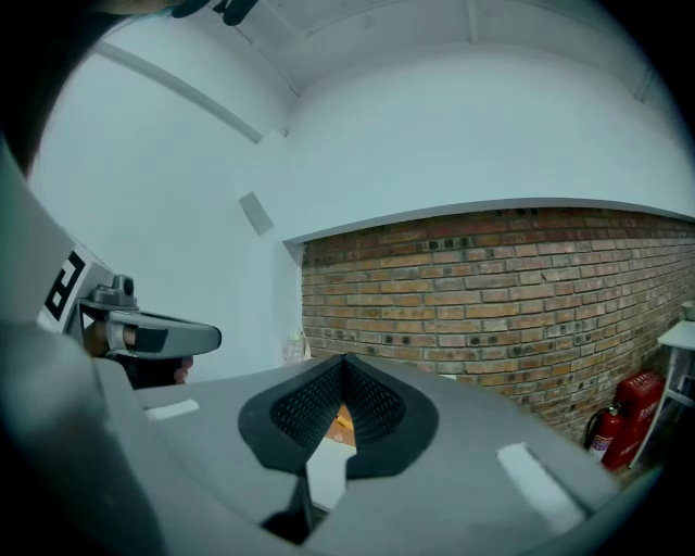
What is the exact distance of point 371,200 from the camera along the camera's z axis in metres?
0.659

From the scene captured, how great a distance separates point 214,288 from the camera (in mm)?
653

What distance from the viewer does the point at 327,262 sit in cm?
90.5

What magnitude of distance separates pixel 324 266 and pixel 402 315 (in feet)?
1.605

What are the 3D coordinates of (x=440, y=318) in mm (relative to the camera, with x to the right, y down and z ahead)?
(393, 183, 622)

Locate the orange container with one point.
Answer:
(341,425)

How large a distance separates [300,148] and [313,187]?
0.407m

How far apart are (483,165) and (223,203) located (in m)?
1.219

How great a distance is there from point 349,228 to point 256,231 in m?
0.558

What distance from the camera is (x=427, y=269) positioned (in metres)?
0.669

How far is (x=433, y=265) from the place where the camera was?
65.7 centimetres

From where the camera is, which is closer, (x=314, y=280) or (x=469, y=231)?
(x=469, y=231)

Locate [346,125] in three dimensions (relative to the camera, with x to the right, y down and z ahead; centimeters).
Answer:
(0.0, -88.9, 77.1)

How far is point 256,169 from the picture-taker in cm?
78.2

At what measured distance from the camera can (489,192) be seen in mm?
453

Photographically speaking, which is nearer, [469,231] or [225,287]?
[469,231]

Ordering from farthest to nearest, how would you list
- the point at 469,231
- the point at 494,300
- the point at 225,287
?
the point at 225,287, the point at 469,231, the point at 494,300

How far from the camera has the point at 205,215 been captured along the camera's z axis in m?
0.626
